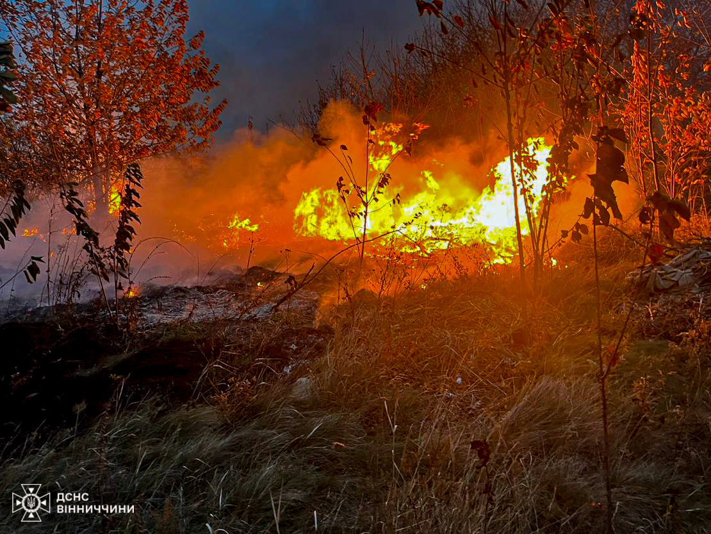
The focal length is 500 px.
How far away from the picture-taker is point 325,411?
2.52 m

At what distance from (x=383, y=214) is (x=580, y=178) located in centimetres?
305

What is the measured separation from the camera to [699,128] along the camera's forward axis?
5613 mm

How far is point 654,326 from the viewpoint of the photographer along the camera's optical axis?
344 centimetres

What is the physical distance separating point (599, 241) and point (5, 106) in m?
5.79

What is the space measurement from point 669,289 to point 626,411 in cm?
217

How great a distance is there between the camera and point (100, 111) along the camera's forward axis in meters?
7.46

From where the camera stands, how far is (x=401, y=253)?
555 centimetres

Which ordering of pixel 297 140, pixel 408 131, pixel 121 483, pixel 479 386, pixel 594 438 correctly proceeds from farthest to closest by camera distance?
pixel 297 140 > pixel 408 131 > pixel 479 386 > pixel 594 438 > pixel 121 483

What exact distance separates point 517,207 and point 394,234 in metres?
2.95

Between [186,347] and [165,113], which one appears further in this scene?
[165,113]

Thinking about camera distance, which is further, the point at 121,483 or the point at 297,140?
the point at 297,140

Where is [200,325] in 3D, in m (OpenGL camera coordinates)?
(-1.27, -0.48, -4.12)

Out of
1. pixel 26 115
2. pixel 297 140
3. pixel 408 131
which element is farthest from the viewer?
pixel 297 140

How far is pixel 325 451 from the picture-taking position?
2197mm

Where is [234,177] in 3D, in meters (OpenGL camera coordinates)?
(-2.39, 1.76, -9.91)

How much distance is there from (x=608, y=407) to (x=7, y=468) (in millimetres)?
2649

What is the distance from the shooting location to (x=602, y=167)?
71.6 inches

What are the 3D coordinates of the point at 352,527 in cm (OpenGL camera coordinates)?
(-1, -87, -168)

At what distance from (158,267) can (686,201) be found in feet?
23.9

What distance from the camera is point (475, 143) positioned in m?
9.36

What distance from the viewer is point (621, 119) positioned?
5.92 meters

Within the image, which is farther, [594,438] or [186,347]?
[186,347]
